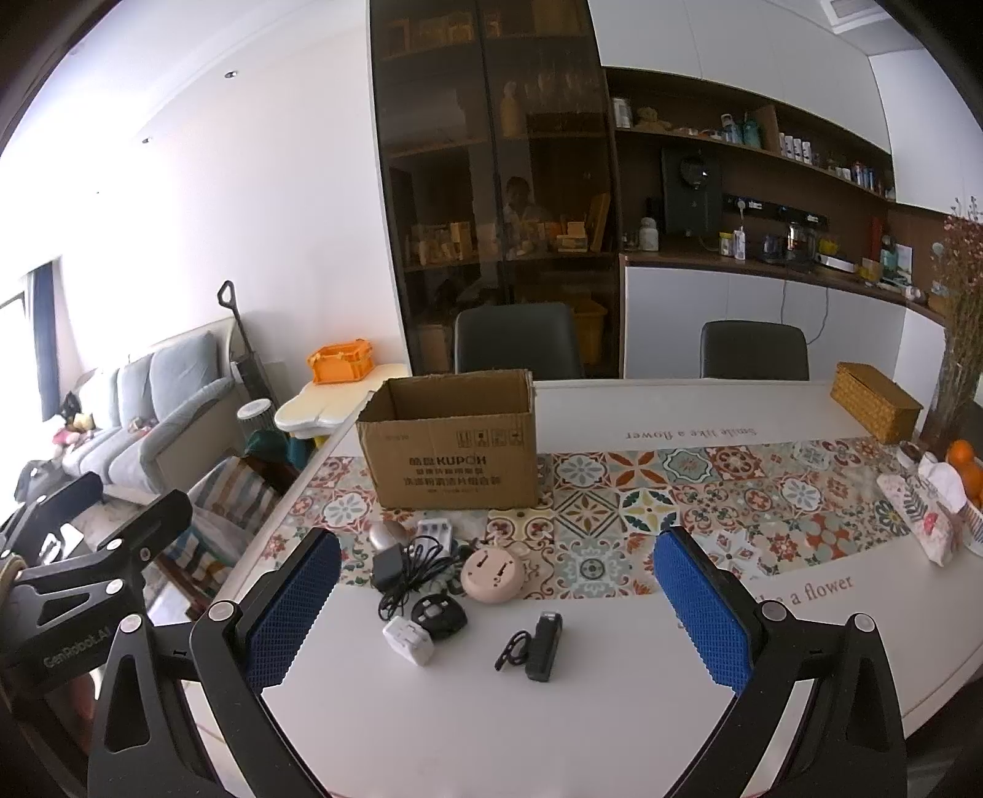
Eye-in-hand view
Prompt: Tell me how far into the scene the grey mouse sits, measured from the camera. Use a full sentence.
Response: The z-distance from the camera to the grey mouse is 46.2 cm.

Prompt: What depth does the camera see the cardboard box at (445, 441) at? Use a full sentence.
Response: The depth at the cardboard box at (445, 441) is 46.8 cm.

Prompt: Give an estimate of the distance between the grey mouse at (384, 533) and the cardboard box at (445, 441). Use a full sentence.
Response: The 3D distance between the grey mouse at (384, 533) and the cardboard box at (445, 441) comes to 14.5 cm.

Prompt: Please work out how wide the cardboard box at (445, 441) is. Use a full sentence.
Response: The breadth of the cardboard box at (445, 441) is about 22.8 cm.

